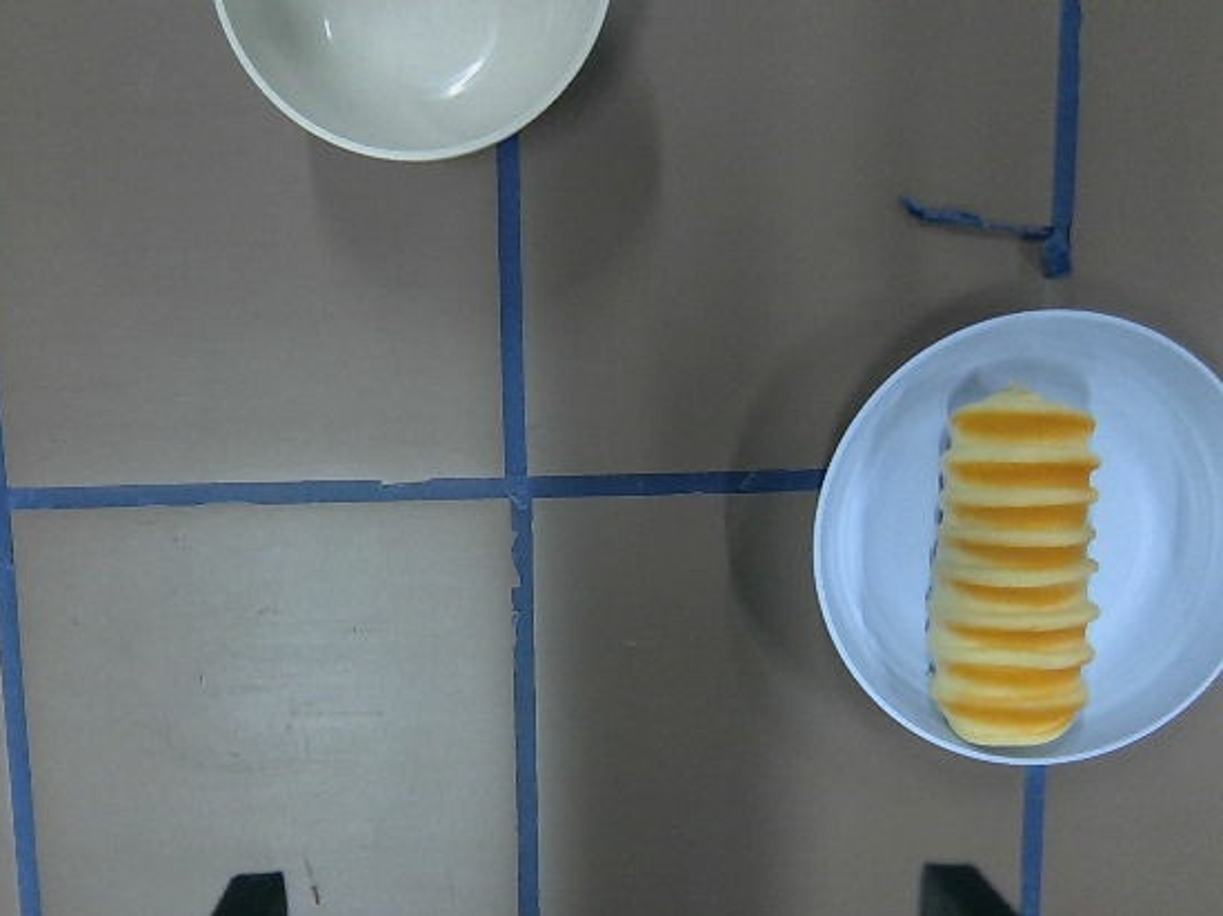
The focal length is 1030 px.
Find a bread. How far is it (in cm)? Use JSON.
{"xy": [1012, 610], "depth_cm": 43.0}
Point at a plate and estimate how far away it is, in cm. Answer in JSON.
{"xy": [1150, 394], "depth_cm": 45.5}
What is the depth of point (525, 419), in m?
0.468
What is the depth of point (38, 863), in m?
0.497
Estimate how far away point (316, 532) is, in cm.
47.5
